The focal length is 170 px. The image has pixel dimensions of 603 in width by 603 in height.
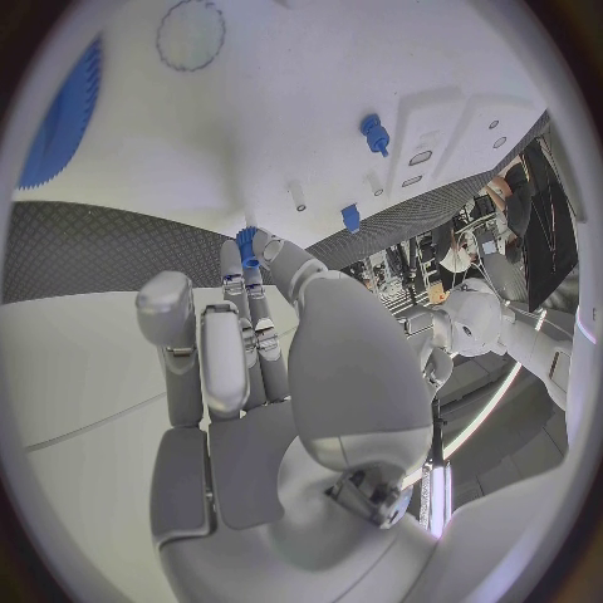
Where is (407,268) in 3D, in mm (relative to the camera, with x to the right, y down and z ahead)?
(515, -125, 682)

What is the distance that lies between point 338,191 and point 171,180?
0.145m

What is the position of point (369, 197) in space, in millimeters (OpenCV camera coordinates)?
(91, -103, 183)

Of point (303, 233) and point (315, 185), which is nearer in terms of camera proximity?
point (315, 185)

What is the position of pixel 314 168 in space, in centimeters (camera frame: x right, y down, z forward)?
(1.4, -8.2, 11.5)

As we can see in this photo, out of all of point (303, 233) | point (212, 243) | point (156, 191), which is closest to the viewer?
point (156, 191)

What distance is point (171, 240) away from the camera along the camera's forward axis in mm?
130

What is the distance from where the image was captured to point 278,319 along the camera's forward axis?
130.3cm

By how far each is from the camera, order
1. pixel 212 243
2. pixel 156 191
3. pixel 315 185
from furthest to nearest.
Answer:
pixel 212 243, pixel 315 185, pixel 156 191

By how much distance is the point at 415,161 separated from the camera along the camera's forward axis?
0.115 m

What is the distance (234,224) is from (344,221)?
5.04 inches

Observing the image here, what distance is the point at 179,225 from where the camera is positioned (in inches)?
4.67

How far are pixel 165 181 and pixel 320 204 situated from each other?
5.64 inches

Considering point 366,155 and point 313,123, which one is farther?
point 366,155

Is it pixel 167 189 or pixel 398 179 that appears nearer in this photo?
pixel 167 189

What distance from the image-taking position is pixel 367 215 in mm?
233

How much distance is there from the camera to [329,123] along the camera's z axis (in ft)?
0.260

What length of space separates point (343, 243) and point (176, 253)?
11.72 inches

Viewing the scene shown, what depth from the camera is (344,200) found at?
0.573 feet

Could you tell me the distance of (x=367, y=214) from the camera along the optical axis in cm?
22.7

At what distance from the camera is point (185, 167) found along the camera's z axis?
0.073 m

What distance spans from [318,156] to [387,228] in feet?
0.992
